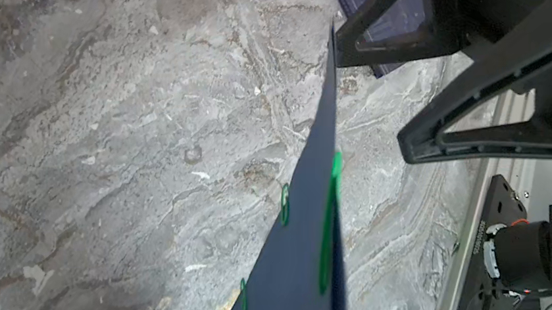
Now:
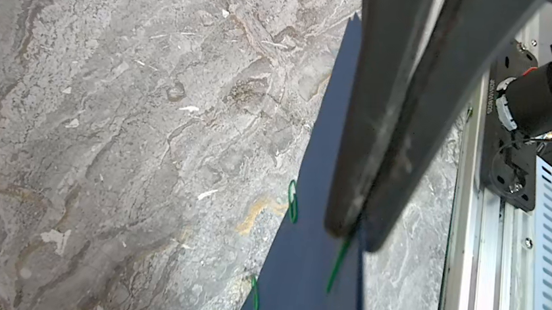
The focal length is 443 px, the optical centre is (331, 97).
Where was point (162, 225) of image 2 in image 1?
[144, 289]
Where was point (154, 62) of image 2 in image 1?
[181, 120]
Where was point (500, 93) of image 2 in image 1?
[489, 237]
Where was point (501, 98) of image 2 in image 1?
[489, 242]
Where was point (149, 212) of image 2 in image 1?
[135, 272]
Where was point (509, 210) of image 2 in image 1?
out of view
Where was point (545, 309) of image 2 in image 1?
out of view
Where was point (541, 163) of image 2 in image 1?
out of view
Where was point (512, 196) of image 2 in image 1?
out of view
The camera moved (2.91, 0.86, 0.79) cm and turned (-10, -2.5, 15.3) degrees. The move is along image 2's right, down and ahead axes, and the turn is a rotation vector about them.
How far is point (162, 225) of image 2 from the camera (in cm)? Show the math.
Same point in image 1: (144, 289)
Lens distortion: small, but non-square pixels can throw off triangulation
Depth by eye ~ 25.8 cm
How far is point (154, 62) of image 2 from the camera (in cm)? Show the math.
Same point in image 1: (181, 120)
Lens distortion: small
Corrected for the turn = (181, 120) rotated by (10, 2.5, -15.3) degrees = (203, 79)
Disparity in x = 203 - 154 = 49 px
Pixels from centre = 203 - 331 = -128 px
Depth = (focal length * move right - pixels from centre * move ahead) / disparity = (443 * 2.91 - (-128) * 0.79) / 49 = (1289.13 - (-101.12)) / 49 = 1390.25 / 49 = 28.4 cm
